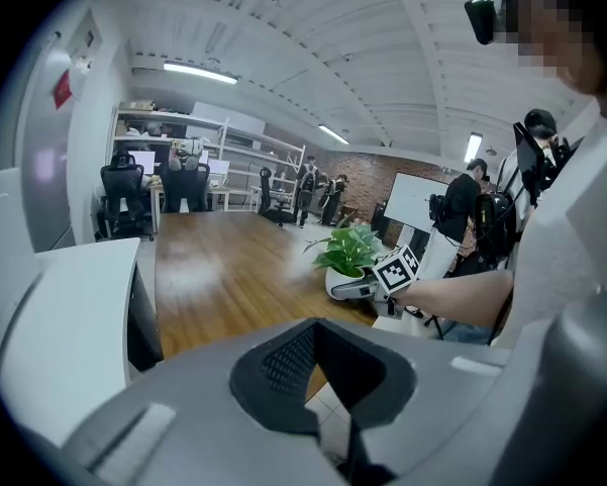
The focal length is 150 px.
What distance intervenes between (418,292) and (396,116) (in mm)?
3748

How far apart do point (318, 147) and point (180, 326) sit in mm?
5403

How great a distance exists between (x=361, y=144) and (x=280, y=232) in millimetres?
4746

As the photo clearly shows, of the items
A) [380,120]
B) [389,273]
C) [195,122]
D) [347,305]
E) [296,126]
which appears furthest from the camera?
[296,126]

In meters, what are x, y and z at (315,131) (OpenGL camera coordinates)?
(0.324, 3.378, -4.064)

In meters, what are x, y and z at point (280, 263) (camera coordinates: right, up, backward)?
(-0.079, -0.068, -0.516)

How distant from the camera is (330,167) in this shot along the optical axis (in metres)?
4.83

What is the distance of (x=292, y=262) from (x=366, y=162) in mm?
4673

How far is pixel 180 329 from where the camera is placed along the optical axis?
0.21 m

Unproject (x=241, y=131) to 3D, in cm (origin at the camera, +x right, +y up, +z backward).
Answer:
(-124.1, 218.3, -256.1)

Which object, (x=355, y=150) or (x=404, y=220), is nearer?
(x=404, y=220)

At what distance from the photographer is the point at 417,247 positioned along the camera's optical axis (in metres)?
2.77

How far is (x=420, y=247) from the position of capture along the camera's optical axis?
2723 mm

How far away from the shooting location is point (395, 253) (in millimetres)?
289

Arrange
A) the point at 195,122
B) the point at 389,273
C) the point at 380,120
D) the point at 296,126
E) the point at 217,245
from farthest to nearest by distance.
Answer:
1. the point at 296,126
2. the point at 380,120
3. the point at 195,122
4. the point at 217,245
5. the point at 389,273

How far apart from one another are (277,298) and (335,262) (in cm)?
17.1

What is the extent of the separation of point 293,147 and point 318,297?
12.649ft

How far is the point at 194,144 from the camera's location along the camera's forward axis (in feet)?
3.73

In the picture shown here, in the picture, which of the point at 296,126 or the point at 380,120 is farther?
the point at 296,126

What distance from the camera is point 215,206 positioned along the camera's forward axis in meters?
2.73

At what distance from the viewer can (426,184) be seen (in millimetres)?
2052

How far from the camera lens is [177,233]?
52.9 centimetres
